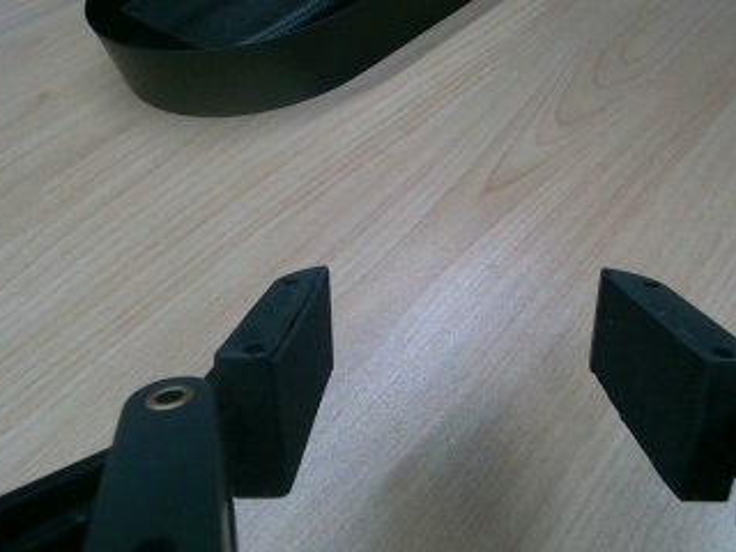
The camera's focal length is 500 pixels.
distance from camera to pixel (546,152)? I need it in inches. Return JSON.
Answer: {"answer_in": 7.1}
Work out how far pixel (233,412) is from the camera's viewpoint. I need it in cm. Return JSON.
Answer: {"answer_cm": 7.2}
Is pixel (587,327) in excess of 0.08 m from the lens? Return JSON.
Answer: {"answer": true}
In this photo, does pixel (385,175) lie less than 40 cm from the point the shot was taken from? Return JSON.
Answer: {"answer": true}
